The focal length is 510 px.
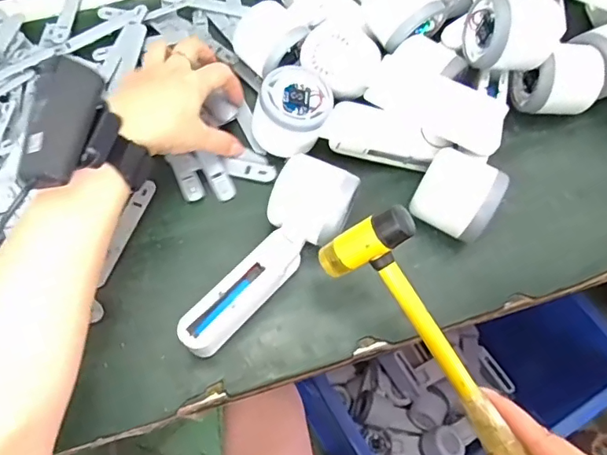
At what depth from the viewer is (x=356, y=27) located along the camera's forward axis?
0.46 meters

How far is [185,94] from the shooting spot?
0.36 meters

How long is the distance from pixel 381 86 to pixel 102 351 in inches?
11.63

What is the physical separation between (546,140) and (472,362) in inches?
27.14

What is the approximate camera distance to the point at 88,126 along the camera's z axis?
271 millimetres

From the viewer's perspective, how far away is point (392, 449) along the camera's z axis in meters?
0.94

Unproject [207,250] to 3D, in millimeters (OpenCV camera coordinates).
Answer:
(-76, 18, 395)

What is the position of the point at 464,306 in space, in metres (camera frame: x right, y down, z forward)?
(0.119, 0.059, 0.393)

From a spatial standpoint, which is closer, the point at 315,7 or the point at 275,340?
the point at 275,340

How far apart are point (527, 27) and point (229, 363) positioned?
36.2 cm

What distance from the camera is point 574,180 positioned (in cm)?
44.8

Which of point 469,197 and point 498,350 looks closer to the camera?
point 469,197

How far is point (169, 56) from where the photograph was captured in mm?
394

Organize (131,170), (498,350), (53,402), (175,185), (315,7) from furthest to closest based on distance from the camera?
(498,350) > (315,7) > (175,185) > (131,170) > (53,402)

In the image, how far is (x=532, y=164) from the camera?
0.45 meters

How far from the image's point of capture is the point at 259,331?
36.7cm

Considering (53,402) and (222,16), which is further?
(222,16)

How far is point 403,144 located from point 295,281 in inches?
5.56

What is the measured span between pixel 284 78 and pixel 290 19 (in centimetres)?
8.6

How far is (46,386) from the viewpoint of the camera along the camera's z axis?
26.9 cm

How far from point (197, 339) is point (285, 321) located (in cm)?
7.1

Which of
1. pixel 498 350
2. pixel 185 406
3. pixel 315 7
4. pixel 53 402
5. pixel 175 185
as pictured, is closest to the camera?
pixel 53 402

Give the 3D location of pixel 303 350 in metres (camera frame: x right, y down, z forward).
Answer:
(-0.001, 0.087, 0.365)
